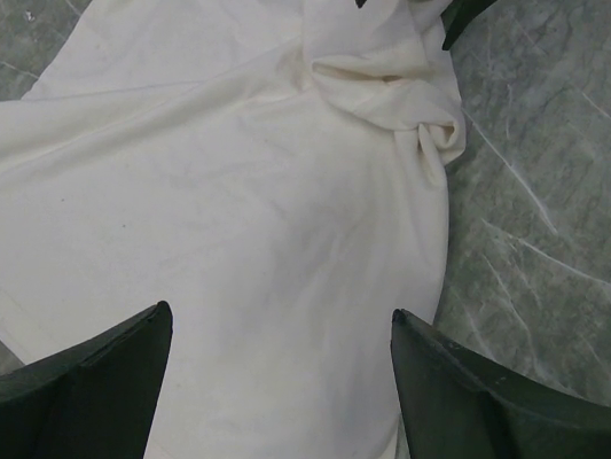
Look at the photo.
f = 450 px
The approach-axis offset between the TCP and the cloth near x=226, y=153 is 0.21 m.
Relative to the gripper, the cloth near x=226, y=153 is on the left.
